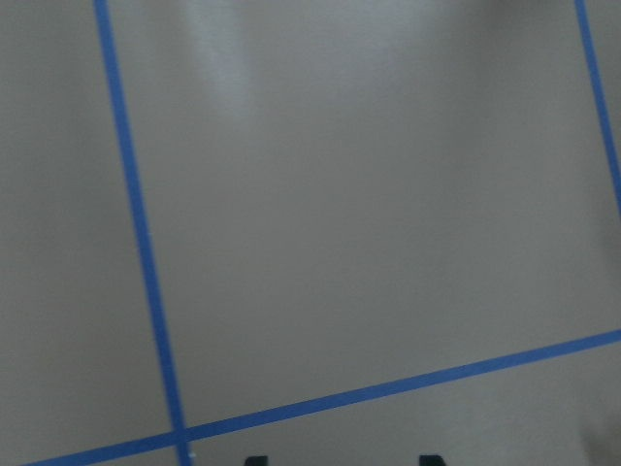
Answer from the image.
- pixel [456, 249] camera range: 14.5 inches.
- depth reading for pixel [518, 174]: 14.9 inches.
- pixel [81, 237] distance from viewpoint: 12.8 inches.
- pixel [228, 334] distance from viewpoint: 13.3 inches.
- pixel [240, 446] depth from viewpoint: 13.1 inches.
- pixel [573, 243] / pixel [228, 334] distance: 11.7 inches.
- pixel [573, 243] z distance from camera: 15.1 inches.
